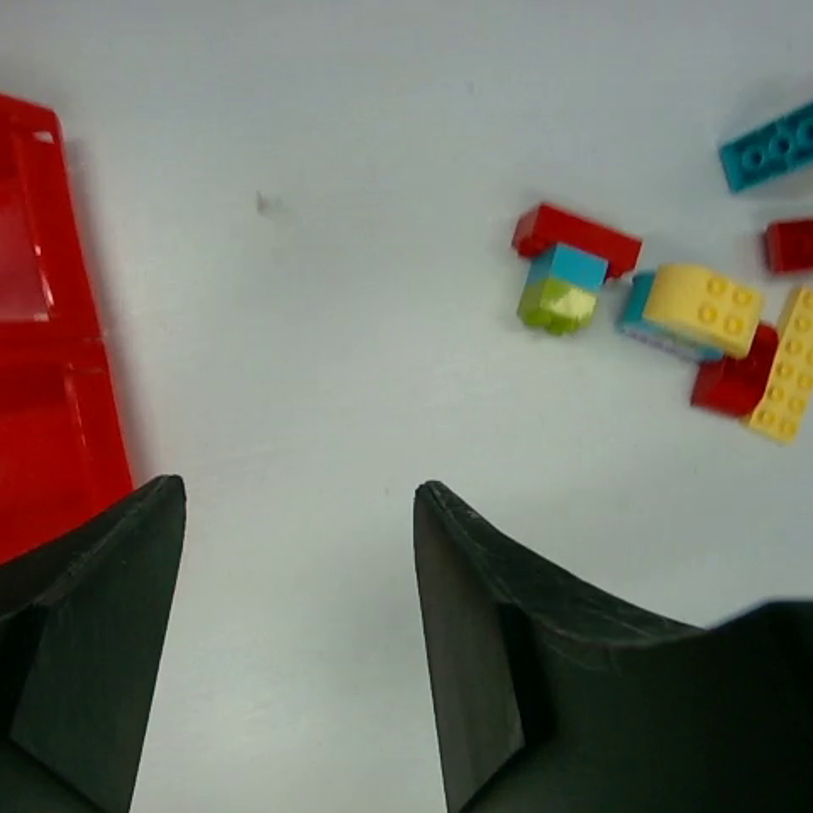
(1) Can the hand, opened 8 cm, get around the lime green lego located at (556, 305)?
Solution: yes
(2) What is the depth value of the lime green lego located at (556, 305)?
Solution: The distance between the lens and the lime green lego located at (556, 305) is 36.1 cm.
